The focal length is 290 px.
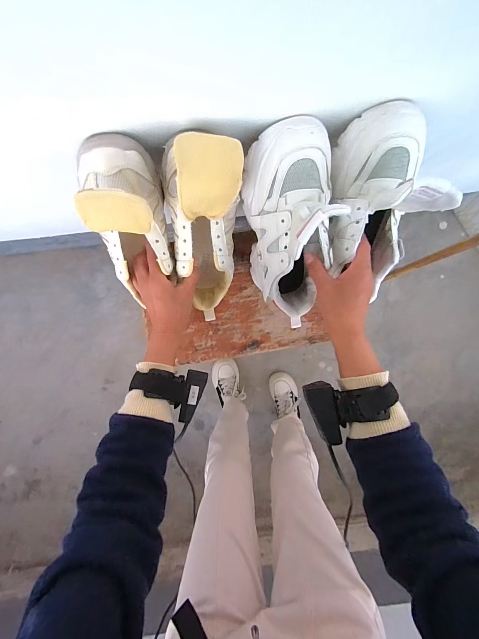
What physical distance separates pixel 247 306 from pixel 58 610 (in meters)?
0.411

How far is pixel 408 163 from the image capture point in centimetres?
31.5

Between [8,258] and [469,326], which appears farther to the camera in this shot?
[469,326]

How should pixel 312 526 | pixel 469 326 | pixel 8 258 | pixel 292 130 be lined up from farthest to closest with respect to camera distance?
pixel 469 326, pixel 8 258, pixel 312 526, pixel 292 130

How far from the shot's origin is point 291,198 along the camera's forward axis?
33.2cm

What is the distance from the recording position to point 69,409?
3.429ft

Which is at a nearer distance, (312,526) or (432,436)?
(312,526)

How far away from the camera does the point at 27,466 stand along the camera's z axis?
1.064m

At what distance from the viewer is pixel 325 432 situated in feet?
1.112

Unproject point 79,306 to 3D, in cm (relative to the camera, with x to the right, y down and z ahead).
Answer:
(-54.3, -4.3, 98.6)

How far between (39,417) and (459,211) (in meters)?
1.614

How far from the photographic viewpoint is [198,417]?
1.053 meters

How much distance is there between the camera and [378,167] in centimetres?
31.9

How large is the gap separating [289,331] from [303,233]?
0.268m

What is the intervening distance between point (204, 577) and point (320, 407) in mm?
395

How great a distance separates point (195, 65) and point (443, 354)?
1293mm

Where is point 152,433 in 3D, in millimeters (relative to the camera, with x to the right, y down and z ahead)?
(-104, 136, 347)

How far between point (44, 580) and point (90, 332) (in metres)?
0.885

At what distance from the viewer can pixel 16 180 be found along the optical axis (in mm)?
1065

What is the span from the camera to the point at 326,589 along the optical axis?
0.438 metres

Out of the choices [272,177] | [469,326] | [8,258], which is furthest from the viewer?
[469,326]

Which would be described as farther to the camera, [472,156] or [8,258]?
[8,258]

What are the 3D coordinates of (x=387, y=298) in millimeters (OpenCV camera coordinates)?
(522, -74, 1024)
